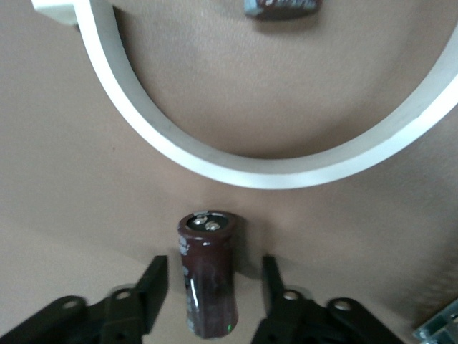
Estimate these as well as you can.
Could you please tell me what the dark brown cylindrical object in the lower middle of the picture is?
A capacitor
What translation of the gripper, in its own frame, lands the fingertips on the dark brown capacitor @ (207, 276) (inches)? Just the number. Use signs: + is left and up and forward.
(+0.0, +0.6, -1.1)
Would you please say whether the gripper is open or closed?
It is open.
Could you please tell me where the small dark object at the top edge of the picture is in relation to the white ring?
The small dark object is inside the white ring.
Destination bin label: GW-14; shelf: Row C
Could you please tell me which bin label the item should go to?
GW-14
